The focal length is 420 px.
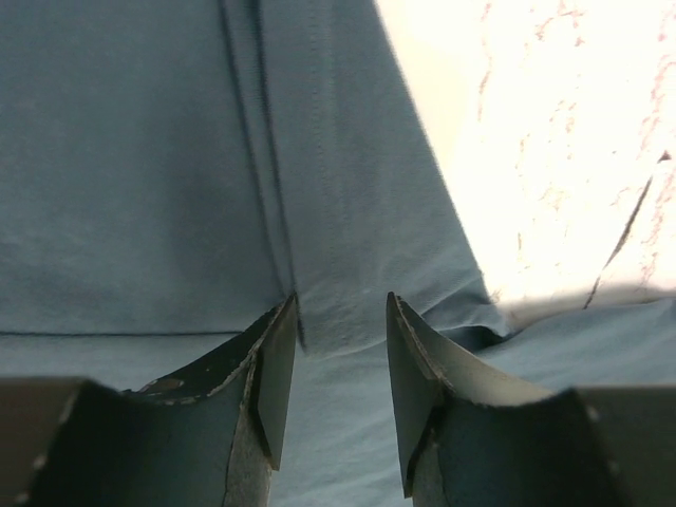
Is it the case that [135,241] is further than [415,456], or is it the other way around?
[135,241]

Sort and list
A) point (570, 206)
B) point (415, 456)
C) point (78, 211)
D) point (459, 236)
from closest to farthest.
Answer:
point (415, 456), point (78, 211), point (459, 236), point (570, 206)

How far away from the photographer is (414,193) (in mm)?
156

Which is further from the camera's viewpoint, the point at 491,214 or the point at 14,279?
the point at 491,214

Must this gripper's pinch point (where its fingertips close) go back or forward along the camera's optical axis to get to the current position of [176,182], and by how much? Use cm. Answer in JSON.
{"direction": "back", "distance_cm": 2.4}

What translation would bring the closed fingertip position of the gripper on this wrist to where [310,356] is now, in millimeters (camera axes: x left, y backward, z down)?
(12, -21, 23)

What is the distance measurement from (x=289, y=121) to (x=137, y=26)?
4.7 cm

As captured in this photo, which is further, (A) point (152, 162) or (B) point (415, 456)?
(A) point (152, 162)

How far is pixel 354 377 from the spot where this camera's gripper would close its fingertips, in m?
0.052

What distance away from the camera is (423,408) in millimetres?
79

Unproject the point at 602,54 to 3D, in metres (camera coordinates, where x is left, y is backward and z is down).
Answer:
(-0.103, -0.163, -0.080)

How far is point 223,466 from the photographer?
6.3cm

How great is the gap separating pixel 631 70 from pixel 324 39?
0.447 ft

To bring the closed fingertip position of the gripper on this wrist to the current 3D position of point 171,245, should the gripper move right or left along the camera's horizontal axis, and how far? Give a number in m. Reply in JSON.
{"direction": "left", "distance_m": 0.054}

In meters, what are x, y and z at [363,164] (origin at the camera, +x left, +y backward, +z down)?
(-0.007, -0.145, -0.032)

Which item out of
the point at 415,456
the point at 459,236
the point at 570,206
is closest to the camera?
the point at 415,456

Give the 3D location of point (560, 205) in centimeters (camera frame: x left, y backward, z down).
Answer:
(-10.0, -18.9, -2.3)

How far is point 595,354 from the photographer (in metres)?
0.246

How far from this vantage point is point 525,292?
0.672 feet

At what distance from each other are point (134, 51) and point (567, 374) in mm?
264

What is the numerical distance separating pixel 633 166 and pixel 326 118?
15.7 centimetres

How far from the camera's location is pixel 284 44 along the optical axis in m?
0.120

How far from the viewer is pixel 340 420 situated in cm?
19.4

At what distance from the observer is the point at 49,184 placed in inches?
4.46

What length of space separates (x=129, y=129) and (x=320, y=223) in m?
0.066

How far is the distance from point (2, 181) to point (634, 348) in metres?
0.323

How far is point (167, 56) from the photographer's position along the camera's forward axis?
11.1 centimetres
